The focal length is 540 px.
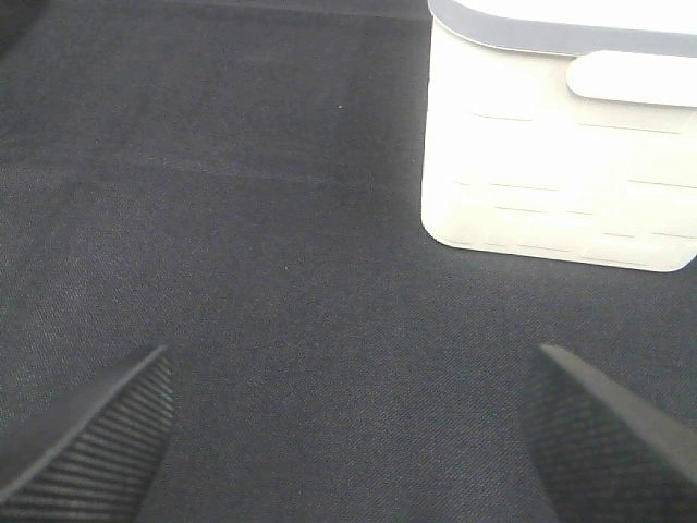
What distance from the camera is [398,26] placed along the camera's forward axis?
26.27 inches

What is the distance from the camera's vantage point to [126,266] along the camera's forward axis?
1.437ft

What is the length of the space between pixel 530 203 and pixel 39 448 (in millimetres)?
362

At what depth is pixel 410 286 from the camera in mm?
429

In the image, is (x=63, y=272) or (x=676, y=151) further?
(x=63, y=272)

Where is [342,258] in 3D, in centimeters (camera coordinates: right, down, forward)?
(-0.5, 1.3, 44.5)

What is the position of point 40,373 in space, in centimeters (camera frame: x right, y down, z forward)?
(-21.4, 9.0, 38.2)

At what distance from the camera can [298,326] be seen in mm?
405

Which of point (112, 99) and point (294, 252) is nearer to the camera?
point (294, 252)

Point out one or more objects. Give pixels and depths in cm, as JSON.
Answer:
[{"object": "box", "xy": [555, 143], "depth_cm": 33.8}]

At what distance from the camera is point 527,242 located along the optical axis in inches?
16.85

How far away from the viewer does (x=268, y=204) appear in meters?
0.483

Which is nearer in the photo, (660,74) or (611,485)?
(611,485)

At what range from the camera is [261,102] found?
57.2 cm

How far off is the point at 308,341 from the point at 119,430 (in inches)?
12.03

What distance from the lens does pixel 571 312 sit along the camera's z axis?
415mm

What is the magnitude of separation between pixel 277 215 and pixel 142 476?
377 mm

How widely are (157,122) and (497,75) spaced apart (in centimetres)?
36.9
